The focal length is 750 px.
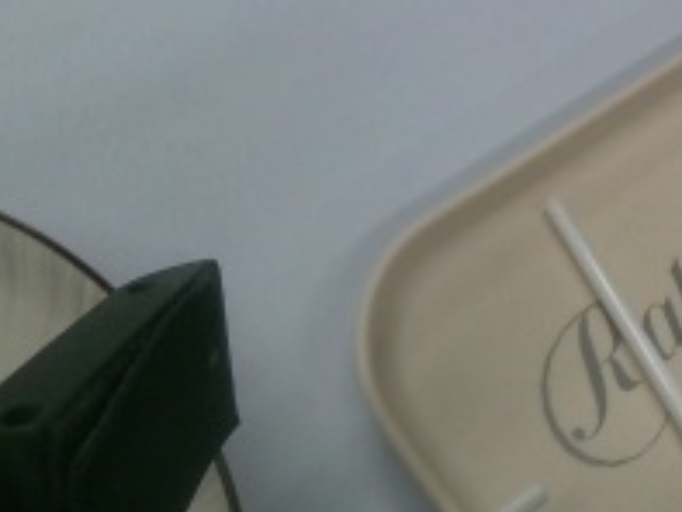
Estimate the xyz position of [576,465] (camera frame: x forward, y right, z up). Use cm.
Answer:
(15.0, 4.9, -4.3)

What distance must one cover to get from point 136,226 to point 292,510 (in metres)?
0.074

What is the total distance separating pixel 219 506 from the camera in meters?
0.125

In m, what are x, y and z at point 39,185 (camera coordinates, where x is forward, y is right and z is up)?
(0.187, -0.068, 0.016)

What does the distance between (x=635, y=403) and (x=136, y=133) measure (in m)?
0.133

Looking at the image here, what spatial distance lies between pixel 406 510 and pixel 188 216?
83 mm

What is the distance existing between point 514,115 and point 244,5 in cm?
7.9

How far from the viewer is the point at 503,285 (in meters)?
0.168

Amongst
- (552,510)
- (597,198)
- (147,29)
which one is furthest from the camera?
(147,29)

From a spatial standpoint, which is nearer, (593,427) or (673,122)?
(593,427)

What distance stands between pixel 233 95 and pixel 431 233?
0.066 m

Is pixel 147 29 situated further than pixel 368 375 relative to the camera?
Yes

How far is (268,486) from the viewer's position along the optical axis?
0.509 feet

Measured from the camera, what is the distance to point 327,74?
0.199 m

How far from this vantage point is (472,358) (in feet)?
0.527

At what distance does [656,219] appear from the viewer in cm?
17.3

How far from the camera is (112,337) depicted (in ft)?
0.259

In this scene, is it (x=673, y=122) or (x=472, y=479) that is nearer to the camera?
(x=472, y=479)

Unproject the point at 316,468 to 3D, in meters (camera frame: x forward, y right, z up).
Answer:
(0.156, -0.004, -0.043)

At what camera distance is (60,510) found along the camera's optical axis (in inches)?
2.60

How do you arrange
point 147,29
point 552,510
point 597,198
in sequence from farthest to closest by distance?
1. point 147,29
2. point 597,198
3. point 552,510

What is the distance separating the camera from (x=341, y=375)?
0.164 meters

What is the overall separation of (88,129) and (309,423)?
91mm
